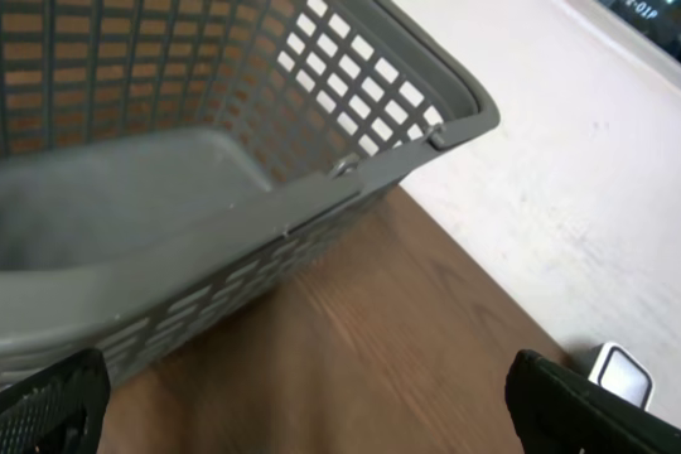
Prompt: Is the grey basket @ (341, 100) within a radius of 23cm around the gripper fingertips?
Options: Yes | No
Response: No

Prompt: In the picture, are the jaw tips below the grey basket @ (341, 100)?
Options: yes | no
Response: yes

